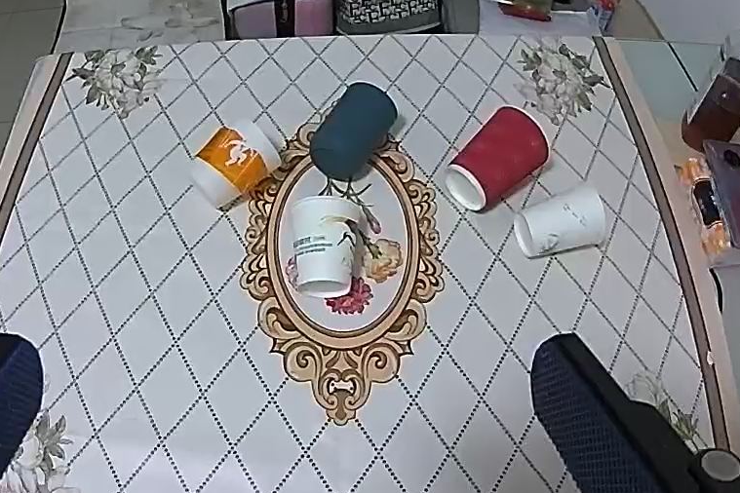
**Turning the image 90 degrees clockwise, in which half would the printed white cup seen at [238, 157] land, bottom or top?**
top

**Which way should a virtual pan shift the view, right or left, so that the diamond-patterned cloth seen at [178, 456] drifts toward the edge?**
right

